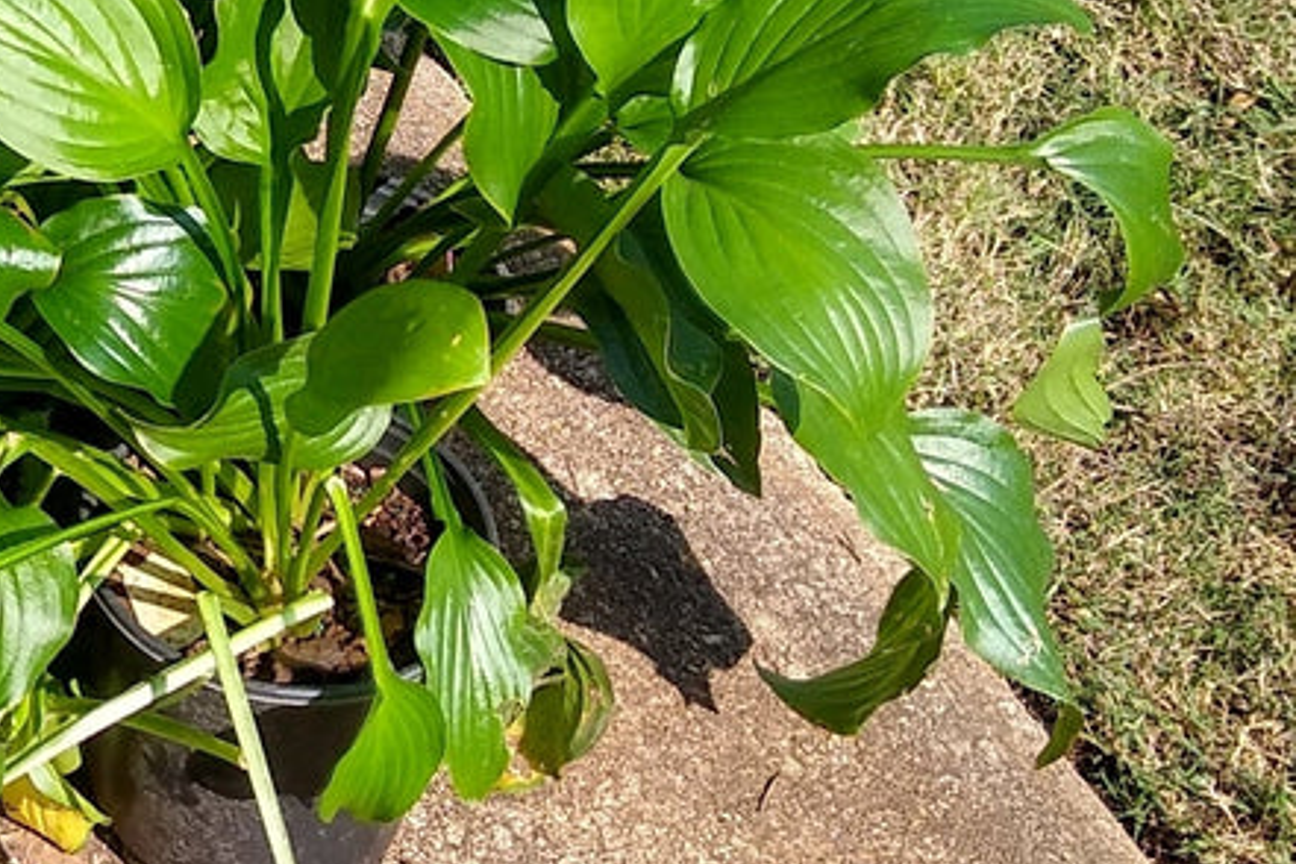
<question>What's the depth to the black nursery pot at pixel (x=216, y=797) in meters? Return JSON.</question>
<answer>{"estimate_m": 1.37}</answer>
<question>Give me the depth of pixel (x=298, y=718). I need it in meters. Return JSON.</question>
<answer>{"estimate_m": 1.32}</answer>
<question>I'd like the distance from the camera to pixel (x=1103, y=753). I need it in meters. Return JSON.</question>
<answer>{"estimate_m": 1.58}</answer>
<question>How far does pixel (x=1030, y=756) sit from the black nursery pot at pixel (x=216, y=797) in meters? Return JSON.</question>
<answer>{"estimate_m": 0.42}</answer>
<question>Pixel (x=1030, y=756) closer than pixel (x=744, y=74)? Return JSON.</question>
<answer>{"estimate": false}</answer>
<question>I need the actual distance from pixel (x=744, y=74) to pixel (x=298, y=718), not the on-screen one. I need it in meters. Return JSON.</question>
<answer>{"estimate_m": 0.31}</answer>
